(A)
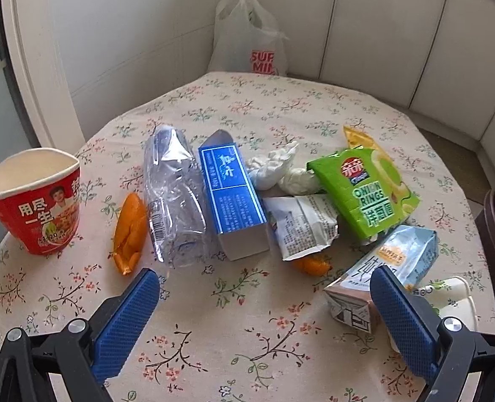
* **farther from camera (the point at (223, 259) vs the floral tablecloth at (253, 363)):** The point at (223, 259).
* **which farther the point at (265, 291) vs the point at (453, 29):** The point at (453, 29).
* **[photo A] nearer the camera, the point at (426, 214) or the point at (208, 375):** The point at (208, 375).
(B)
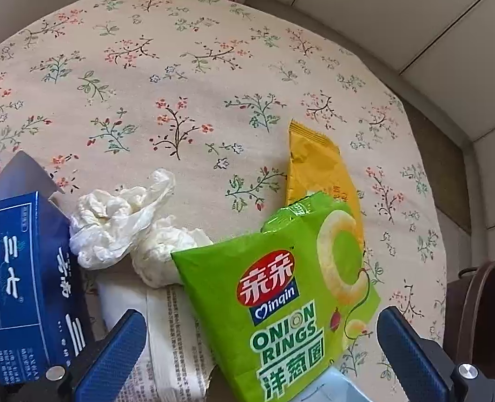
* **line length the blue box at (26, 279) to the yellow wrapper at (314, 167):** 21.0 centimeters.
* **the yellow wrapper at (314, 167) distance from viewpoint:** 22.6 centimeters.
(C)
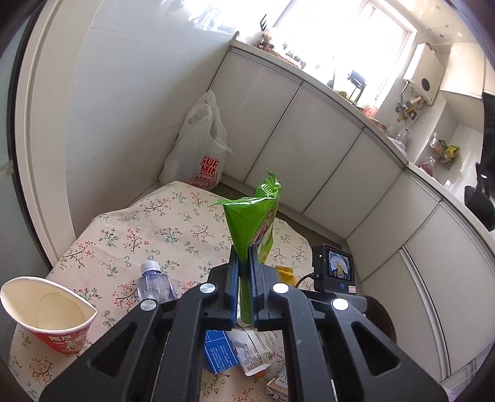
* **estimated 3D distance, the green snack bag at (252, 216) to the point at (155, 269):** 22.7 centimeters.
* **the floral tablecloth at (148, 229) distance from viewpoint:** 35.8 centimeters.
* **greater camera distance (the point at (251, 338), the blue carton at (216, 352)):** The point at (251, 338).
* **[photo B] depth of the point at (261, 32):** 31.6 centimeters.
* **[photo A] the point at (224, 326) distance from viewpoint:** 20.0 centimeters.
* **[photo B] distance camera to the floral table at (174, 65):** 24.8 centimeters.
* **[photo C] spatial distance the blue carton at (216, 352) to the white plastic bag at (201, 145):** 77.2 centimeters.
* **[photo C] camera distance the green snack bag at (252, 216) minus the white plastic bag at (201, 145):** -69.1 centimeters.
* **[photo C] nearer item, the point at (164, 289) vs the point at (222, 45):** The point at (164, 289).
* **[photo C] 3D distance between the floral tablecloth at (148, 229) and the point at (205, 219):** 14.7 centimeters.
